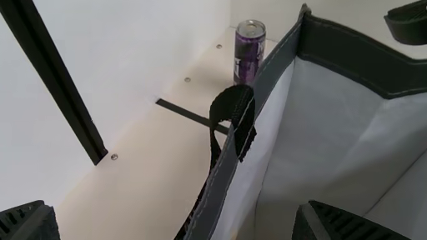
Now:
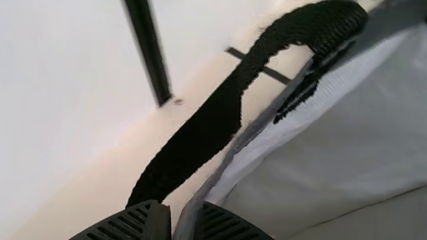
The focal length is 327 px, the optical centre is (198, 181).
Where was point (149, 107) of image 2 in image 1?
[87, 167]
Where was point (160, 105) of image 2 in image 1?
[97, 163]
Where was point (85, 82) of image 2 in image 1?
[13, 155]
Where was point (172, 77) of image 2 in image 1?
[106, 136]
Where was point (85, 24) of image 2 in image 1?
[5, 104]
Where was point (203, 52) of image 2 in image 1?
[134, 109]
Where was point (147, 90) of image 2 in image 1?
[81, 152]
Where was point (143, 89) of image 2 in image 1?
[77, 152]
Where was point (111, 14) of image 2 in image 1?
[31, 91]
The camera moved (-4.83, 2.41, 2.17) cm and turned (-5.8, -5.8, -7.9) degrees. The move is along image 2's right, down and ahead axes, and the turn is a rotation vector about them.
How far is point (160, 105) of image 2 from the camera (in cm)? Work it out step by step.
In image 1: (97, 163)
Lens distortion: small
With the camera's turn undone = (97, 163) rotated by (5.8, 5.8, 7.9) degrees = (137, 119)
Disparity in x = 137 - 160 = -23 px
Pixels from centre = 137 - 198 = -61 px
Depth = (focal length * move right - pixels from centre * move ahead) / disparity = (327 * (-4.83) - (-61) * 2.17) / (-23) = (-1579.41 - (-132.37)) / (-23) = -1447.04 / (-23) = 62.9 cm
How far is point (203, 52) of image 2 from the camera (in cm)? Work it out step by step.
In image 1: (134, 109)
Lens distortion: small
With the camera's turn undone = (134, 109) rotated by (5.8, 5.8, 7.9) degrees = (179, 69)
Disparity in x = 179 - 203 = -24 px
Pixels from centre = 179 - 198 = -19 px
Depth = (focal length * move right - pixels from centre * move ahead) / disparity = (327 * (-4.83) - (-19) * 2.17) / (-24) = (-1579.41 - (-41.23)) / (-24) = -1538.18 / (-24) = 64.1 cm
